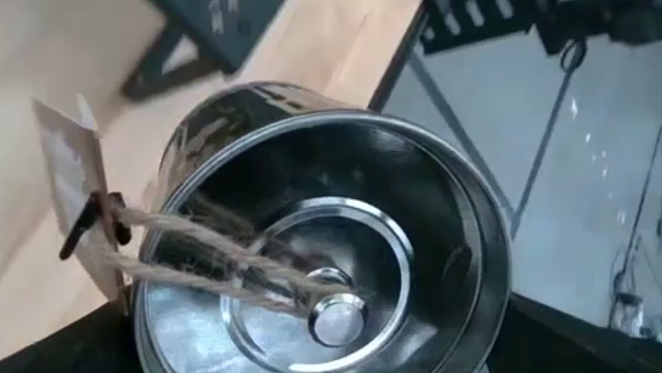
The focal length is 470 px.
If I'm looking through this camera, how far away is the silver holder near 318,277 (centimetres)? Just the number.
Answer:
9.5
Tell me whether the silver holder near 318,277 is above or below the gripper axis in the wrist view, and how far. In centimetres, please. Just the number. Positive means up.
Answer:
1.3
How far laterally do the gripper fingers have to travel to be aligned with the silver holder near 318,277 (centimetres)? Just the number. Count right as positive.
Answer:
-0.2
